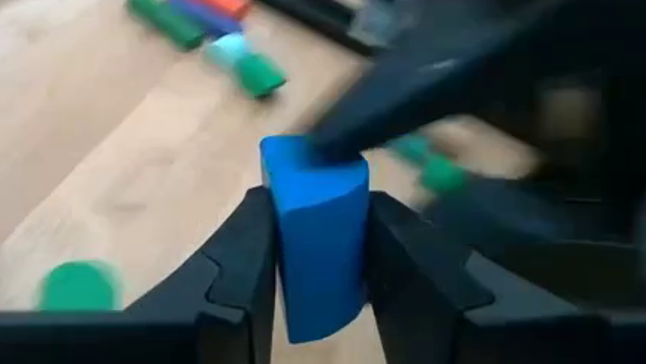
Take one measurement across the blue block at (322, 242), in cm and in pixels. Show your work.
Real span ≈ 3.5 cm
Endpoints: (314, 160), (332, 333)
Span in the image = √((332 - 314)² + (333 - 160)²) = 174 px
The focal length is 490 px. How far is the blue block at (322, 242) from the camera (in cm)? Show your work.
Distance = focal length · real span / span in the image = 490 · 3.5 / 174 = 9.9 cm
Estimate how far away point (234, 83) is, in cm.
41.8
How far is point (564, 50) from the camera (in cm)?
10.3
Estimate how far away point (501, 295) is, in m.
0.06
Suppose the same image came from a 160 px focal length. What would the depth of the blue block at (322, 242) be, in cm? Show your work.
Distance = focal length · real span / span in the image = 160 · 3.5 / 174 = 3.2 cm
